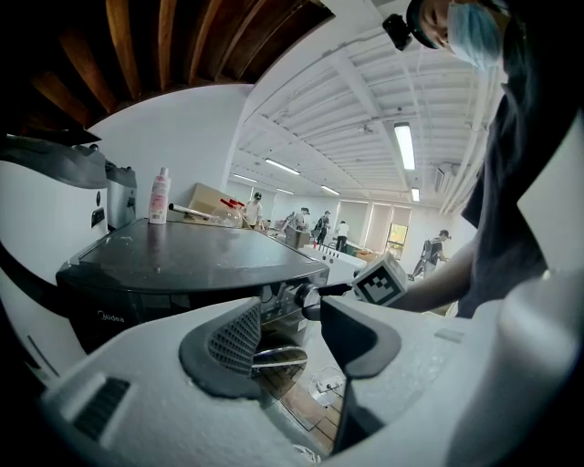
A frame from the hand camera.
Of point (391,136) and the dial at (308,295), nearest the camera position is the dial at (308,295).
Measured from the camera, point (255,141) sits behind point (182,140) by 2.118 metres.
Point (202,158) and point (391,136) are 2.679 metres apart.
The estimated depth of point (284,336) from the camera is 0.295 metres.
